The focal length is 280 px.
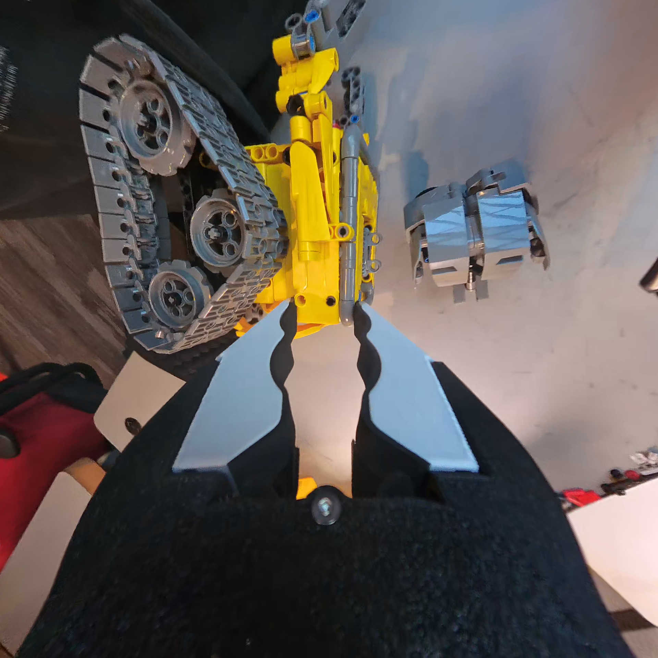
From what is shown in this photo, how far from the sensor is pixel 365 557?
1.78 inches

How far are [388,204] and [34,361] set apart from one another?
7.747 ft

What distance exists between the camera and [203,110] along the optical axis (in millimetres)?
120

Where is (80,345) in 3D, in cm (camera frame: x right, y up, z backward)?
(-135.3, -9.2, -150.0)

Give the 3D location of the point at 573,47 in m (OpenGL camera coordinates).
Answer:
(0.154, 0.177, -0.174)

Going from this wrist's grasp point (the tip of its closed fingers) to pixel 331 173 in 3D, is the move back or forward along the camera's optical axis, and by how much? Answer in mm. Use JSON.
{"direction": "back", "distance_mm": 35}

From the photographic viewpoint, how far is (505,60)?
185 millimetres

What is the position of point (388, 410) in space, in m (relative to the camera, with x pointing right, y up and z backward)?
(0.016, -0.022, -0.076)

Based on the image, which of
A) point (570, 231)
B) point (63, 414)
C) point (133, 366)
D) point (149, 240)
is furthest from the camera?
point (63, 414)

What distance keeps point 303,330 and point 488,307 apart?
0.17 m

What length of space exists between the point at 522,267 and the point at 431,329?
8.4cm

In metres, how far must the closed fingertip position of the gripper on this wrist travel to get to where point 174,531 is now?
0.12

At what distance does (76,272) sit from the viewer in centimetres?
134.5

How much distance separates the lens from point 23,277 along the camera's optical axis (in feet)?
4.85

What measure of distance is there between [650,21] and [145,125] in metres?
0.29

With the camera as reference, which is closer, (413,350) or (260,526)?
(260,526)

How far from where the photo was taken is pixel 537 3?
17.2 centimetres

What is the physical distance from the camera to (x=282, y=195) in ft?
0.46

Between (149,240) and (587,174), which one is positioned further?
(587,174)

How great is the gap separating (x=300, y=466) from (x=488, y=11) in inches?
17.58

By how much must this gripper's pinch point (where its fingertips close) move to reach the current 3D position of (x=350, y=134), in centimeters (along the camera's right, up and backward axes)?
(0.9, 7.0, 3.3)

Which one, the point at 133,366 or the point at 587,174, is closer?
the point at 587,174

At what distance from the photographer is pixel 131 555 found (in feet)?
0.16

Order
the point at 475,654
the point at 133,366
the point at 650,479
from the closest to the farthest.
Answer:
1. the point at 475,654
2. the point at 650,479
3. the point at 133,366

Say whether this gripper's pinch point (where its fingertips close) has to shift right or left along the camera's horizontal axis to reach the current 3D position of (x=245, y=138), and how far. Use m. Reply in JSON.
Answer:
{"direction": "left", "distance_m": 0.065}

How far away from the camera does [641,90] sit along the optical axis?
0.562 feet

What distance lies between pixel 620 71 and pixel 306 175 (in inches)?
8.70
